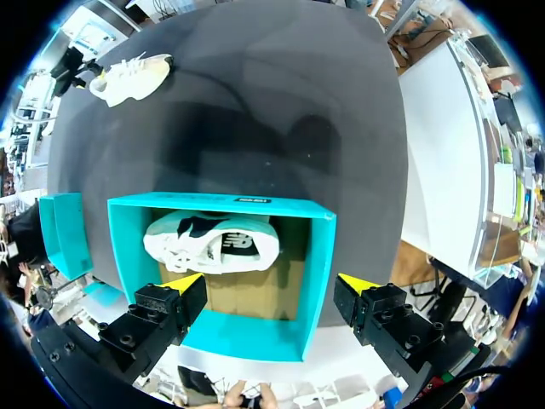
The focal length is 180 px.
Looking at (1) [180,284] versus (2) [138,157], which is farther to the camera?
(2) [138,157]

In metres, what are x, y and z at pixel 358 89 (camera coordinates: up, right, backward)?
(0.272, 0.199, -0.308)

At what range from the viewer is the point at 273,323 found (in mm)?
373

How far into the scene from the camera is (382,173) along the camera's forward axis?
336mm

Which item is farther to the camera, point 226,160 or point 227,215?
point 226,160

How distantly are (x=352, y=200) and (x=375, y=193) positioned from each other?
57 millimetres

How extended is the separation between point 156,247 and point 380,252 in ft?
1.581

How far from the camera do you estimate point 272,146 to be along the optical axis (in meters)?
0.337

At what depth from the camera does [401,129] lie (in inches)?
12.47

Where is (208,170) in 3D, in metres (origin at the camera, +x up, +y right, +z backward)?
(0.077, -0.129, -0.348)

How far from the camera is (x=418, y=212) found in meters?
0.754

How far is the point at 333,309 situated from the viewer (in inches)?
15.15

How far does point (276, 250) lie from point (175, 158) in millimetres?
289

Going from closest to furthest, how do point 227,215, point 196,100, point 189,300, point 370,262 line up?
point 189,300 → point 227,215 → point 196,100 → point 370,262

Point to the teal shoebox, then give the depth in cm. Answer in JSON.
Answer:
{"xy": [324, 256], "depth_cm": 23.2}

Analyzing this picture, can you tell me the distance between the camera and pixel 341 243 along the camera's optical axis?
1.184ft

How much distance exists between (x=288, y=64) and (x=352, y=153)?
247mm

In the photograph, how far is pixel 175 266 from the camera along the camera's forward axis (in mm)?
276
